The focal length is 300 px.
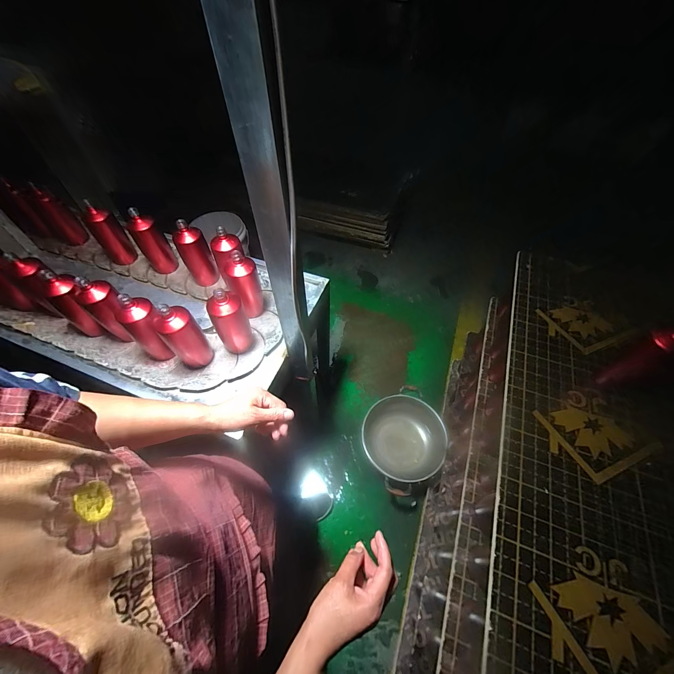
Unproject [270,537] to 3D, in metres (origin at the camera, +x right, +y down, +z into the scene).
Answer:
(-0.140, 0.420, 0.628)

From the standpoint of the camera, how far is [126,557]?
0.715 ft

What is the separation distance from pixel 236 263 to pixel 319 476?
37.87 inches

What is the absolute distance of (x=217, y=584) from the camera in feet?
1.09

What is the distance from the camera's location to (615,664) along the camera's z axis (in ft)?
1.41

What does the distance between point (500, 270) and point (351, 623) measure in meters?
2.01

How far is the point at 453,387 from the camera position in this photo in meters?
1.43

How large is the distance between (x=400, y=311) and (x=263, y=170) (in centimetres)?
146.8

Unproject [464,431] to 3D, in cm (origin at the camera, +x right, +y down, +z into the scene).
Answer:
(45.6, 33.8, 106.8)

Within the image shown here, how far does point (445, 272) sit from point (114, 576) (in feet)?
6.79

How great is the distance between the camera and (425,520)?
1.10 metres

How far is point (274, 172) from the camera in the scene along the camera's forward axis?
1.255ft

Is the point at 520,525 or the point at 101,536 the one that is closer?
the point at 101,536

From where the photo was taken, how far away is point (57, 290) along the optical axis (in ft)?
2.28

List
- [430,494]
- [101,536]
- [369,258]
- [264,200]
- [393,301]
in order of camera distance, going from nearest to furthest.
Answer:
[101,536]
[264,200]
[430,494]
[393,301]
[369,258]

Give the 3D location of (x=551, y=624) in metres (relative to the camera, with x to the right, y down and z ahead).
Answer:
(0.326, 0.438, 0.455)

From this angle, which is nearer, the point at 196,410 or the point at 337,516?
the point at 196,410

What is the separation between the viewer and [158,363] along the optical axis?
783mm

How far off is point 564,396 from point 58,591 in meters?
0.84

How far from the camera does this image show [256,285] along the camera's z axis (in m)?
0.90

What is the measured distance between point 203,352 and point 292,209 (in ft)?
1.61

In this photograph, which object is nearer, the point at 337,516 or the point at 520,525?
the point at 520,525

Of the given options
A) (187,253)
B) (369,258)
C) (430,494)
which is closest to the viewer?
(187,253)
